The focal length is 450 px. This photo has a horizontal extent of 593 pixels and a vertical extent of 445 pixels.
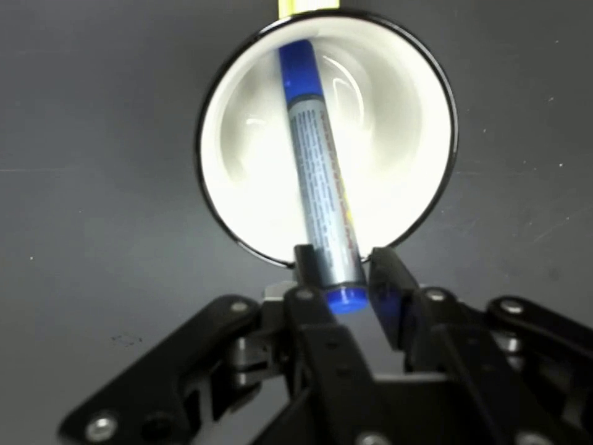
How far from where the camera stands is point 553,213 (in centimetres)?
29.1

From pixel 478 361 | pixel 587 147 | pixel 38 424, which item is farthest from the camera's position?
pixel 38 424

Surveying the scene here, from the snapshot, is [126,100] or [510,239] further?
[510,239]

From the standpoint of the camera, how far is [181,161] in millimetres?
253

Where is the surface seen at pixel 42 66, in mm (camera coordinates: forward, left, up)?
(227, 132, 81)

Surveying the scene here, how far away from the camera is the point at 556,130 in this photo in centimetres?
27.1

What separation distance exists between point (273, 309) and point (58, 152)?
0.18 m

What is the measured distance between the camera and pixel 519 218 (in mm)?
290

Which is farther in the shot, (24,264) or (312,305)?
(24,264)

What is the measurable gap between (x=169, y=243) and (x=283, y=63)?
129mm

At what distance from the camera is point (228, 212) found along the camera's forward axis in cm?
17.9

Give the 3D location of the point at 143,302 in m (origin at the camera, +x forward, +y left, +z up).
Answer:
(0.284, 0.098, -0.051)

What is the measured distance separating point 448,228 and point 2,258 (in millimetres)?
273

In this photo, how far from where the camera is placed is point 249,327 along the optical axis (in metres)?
0.11

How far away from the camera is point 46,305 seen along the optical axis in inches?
10.93

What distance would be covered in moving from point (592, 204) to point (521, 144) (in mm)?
65

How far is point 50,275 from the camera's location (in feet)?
0.89

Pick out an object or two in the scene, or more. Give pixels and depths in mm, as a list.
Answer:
- blue-and-silver marker (321, 167): 184 mm
